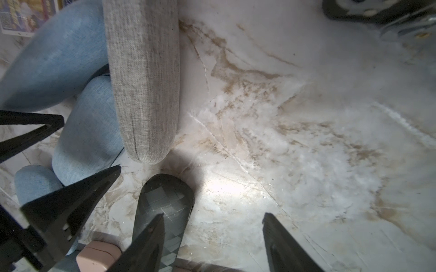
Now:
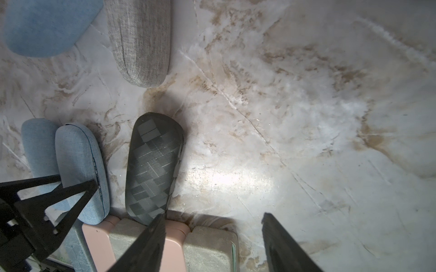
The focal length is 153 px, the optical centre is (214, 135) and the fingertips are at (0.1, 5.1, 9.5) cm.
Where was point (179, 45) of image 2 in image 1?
[188, 108]
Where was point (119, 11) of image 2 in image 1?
[132, 107]
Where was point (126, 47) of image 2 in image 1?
[139, 139]
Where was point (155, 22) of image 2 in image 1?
[167, 104]
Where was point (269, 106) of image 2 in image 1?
[282, 174]
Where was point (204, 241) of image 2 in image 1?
out of view
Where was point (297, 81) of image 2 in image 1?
[312, 154]
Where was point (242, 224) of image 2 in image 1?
out of view
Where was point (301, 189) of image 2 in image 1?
[313, 249]
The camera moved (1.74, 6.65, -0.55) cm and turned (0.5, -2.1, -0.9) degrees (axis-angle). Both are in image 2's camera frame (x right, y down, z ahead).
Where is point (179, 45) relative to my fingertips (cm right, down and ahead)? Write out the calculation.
Match in image 1: (188, 108)
Lens distortion: small
With the camera's turn undone = (188, 108) rotated by (-0.5, 2.1, 0.9) degrees = (194, 109)
Parallax in y = 109 − 45 = 64 px
Pixels from centre = 109 − 135 = -26 px
Depth = (focal length × move down − pixels from centre × move ahead) / parallax = (153 × 6.65 − (-26) × (-0.55)) / 64 = (1017.45 − 14.3) / 64 = 1003.15 / 64 = 15.7 cm
Right of the camera ≈ -3.6 cm
Down from the camera ≈ -8.5 cm
From the fingertips = (right, down, depth) − fingertips = (-3.6, -8.5, 15.7) − (0.1, 5.1, 9.5) = (-3.7, -13.6, 6.2) cm
Would the fingertips close on that exact spot? no
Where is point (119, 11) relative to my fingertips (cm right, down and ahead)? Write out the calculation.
Match in image 1: (132, 107)
Lens distortion: small
With the camera's turn undone = (132, 107) rotated by (-0.5, 2.1, 0.9) degrees = (140, 108)
Parallax in y = 108 − 11 = 97 px
Pixels from centre = 108 − 135 = -27 px
Depth = (focal length × move down − pixels from centre × move ahead) / parallax = (153 × 6.65 − (-27) × (-0.55)) / 97 = (1017.45 − 14.85) / 97 = 1002.6 / 97 = 10.3 cm
Right of the camera ≈ -6.4 cm
Down from the camera ≈ -7.8 cm
From the fingertips = (right, down, depth) − fingertips = (-6.4, -7.8, 10.3) − (0.1, 5.1, 9.5) = (-6.5, -12.9, 0.8) cm
Would the fingertips close on that exact spot? no
